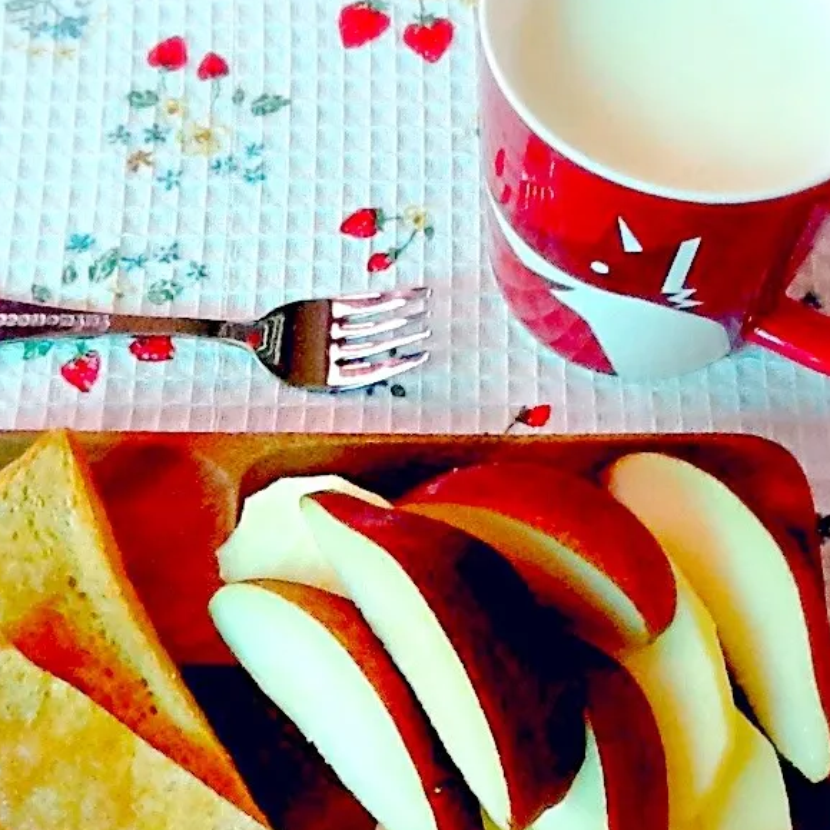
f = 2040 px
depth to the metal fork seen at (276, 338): 46.5 centimetres
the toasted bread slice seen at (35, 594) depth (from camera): 42.5 centimetres
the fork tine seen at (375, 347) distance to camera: 46.4 centimetres
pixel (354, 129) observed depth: 49.7 centimetres
